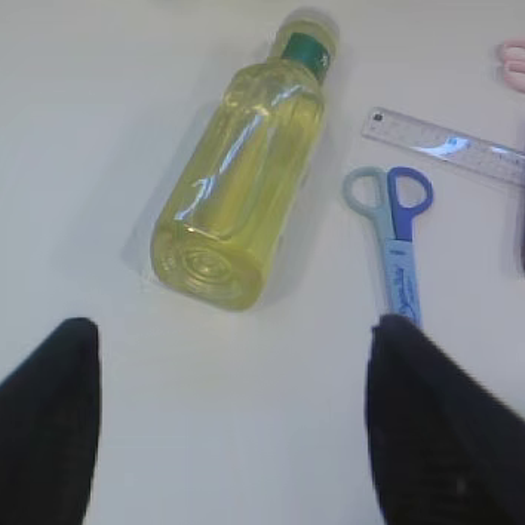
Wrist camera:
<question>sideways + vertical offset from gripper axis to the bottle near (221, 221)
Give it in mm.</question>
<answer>left: 3 millimetres, down: 75 millimetres</answer>
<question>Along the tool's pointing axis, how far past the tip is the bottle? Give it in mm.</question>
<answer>220 millimetres</answer>
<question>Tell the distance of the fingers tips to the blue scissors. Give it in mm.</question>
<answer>321 millimetres</answer>
